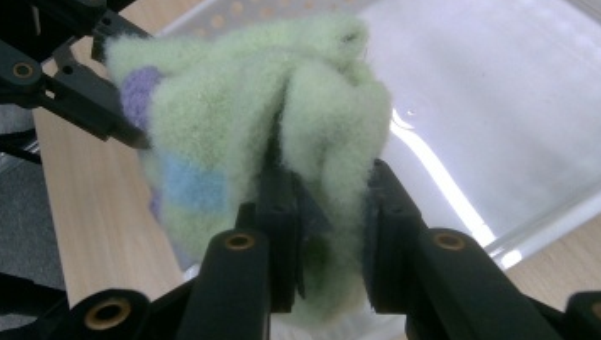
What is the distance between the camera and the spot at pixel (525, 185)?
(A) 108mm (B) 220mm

B

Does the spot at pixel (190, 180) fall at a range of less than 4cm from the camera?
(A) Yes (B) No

B

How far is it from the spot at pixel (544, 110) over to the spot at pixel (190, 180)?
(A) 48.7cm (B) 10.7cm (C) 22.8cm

C

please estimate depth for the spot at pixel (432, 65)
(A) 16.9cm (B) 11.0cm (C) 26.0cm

C

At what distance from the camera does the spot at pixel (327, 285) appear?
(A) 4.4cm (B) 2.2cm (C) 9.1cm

C

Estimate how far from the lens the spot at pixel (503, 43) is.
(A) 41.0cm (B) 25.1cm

B

